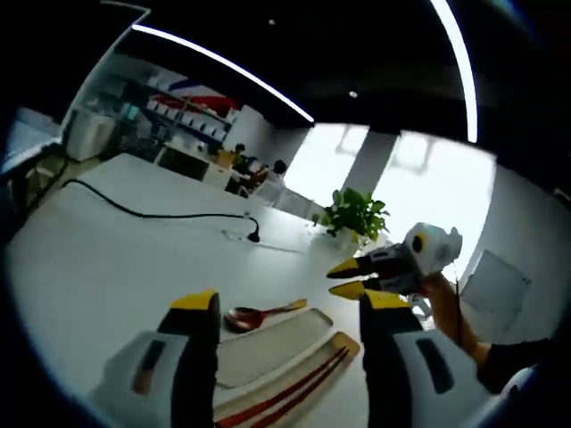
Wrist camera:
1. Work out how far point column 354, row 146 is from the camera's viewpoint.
3.29 m
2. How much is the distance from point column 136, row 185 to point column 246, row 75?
3.60 m
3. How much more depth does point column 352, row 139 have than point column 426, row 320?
2.89 m
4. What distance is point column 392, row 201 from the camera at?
2.50 m
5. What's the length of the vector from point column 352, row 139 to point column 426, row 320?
3.50 m
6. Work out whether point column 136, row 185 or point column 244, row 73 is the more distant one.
Point column 244, row 73
